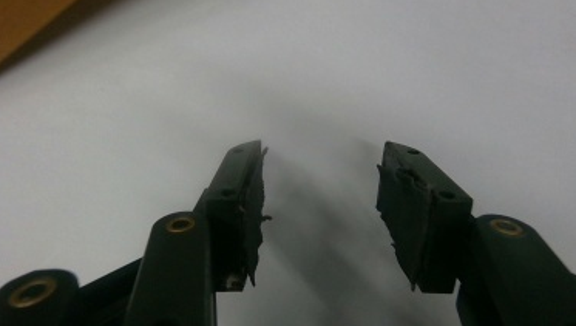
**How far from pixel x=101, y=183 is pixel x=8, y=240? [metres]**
Approximately 0.033 m

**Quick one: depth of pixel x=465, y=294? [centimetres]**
Approximately 6.8 cm

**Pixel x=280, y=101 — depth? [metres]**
Approximately 0.135 m

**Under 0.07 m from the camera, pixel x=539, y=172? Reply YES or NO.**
NO

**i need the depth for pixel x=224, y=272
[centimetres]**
Approximately 7.4 cm

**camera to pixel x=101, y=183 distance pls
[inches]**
Approximately 4.8 in

